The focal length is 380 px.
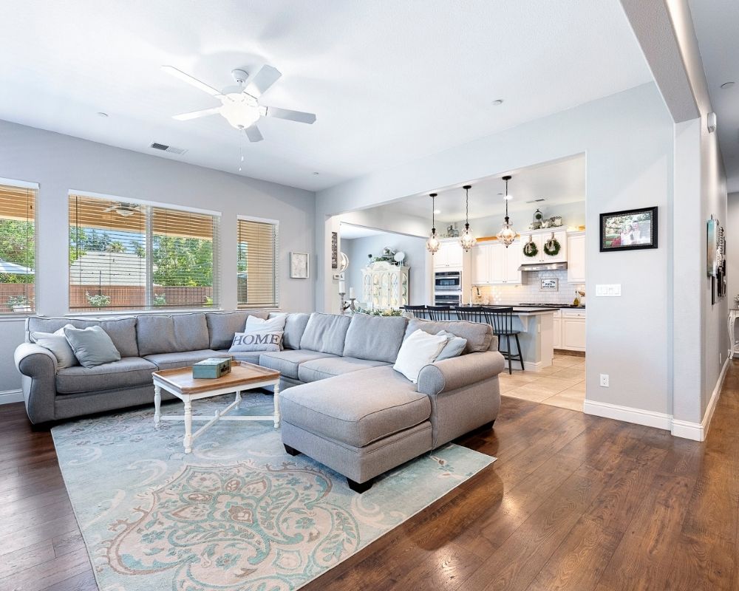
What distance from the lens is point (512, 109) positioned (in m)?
3.61

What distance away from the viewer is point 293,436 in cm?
253

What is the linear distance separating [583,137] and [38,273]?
18.6ft

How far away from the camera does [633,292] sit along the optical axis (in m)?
3.27

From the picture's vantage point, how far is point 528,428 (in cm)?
319

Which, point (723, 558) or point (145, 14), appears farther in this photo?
point (145, 14)

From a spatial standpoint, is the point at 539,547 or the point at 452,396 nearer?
the point at 539,547

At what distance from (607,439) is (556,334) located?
4.49 meters

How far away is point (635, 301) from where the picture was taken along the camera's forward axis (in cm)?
326

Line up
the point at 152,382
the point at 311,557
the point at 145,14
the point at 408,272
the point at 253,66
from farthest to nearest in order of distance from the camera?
1. the point at 408,272
2. the point at 152,382
3. the point at 253,66
4. the point at 145,14
5. the point at 311,557

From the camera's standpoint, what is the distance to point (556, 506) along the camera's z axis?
2023mm

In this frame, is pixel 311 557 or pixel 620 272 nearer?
pixel 311 557

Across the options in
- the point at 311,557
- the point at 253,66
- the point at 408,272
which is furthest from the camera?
the point at 408,272

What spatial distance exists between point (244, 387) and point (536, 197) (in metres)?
6.01

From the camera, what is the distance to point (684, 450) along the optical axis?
273 cm

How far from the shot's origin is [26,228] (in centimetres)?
405

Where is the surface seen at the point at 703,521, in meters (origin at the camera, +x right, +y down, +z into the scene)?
(1.65, 1.12, 1.89)

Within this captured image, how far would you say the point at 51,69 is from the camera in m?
2.98

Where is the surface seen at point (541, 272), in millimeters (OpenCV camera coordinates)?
(3531, -463, 7852)

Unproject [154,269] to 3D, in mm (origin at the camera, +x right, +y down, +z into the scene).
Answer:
(-2797, -341, 4961)

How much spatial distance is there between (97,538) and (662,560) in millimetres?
2499

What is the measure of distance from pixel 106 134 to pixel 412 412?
14.4 ft

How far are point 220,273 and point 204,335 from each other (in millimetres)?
1132
